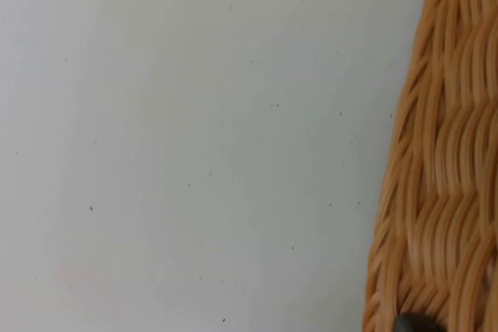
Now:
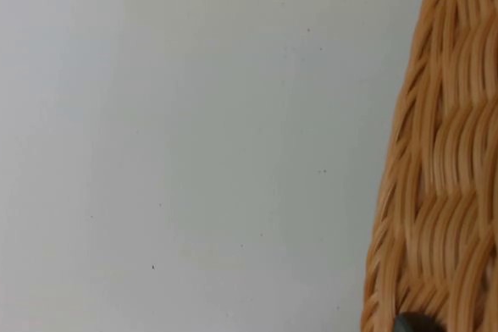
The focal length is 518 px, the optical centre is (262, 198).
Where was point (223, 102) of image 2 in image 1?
[160, 25]
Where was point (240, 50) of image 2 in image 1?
out of view
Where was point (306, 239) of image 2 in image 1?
[256, 175]
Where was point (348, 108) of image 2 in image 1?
[299, 35]
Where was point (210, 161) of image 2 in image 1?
[148, 91]
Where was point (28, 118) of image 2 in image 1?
out of view
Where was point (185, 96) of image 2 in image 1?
[117, 17]
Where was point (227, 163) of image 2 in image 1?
[167, 93]
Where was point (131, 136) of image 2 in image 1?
[56, 63]
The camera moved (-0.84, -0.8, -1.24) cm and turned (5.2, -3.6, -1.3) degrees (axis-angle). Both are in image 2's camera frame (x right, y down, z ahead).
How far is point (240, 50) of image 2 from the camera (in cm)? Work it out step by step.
Match in image 1: out of view, so can't triangulate
Depth by eye ≈ 22.8 cm
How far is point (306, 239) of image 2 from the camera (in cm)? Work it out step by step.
Match in image 1: (256, 175)
Lens distortion: small
Corrected for the turn = (256, 175) rotated by (-5.2, 3.6, 1.3) degrees = (289, 222)
Parallax in x = 289 − 306 = -17 px
Pixels from centre = 289 − 262 = 27 px
Depth = (focal length × move right − pixels from centre × move ahead) ÷ parallax = (518 × (-0.84) − 27 × (-1.24)) ÷ (-17) = (-435.12 − (-33.48)) ÷ (-17) = -401.64 ÷ (-17) = 23.6 cm
